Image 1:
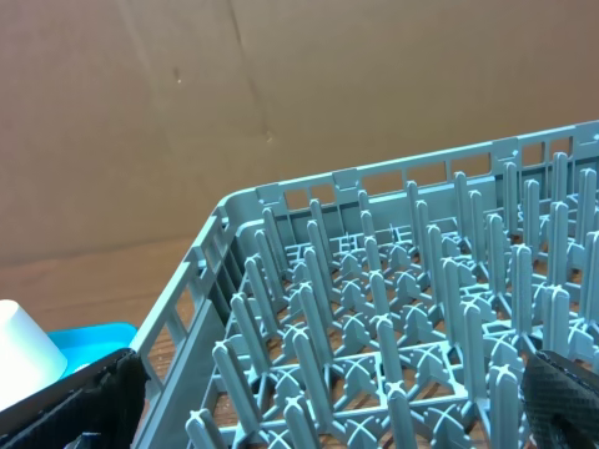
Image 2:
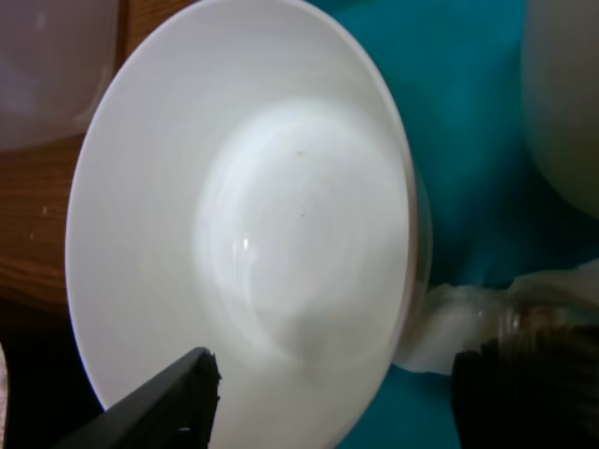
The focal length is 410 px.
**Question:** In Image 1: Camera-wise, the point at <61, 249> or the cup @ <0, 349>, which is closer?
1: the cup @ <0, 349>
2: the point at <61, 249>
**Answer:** 1

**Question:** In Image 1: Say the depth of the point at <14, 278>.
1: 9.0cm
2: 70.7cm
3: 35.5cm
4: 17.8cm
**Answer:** 2

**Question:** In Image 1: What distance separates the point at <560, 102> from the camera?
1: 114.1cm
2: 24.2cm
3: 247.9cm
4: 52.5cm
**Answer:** 4

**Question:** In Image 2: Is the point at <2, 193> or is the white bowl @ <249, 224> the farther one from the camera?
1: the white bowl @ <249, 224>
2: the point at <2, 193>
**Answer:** 2

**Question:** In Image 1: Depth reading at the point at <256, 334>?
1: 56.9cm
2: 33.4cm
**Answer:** 2

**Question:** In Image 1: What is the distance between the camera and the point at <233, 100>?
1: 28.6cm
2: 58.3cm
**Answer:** 2

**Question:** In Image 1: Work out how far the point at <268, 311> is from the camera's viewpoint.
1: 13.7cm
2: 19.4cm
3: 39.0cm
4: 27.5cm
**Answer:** 3

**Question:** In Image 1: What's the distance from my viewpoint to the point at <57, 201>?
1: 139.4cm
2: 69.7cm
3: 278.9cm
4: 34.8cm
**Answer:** 2

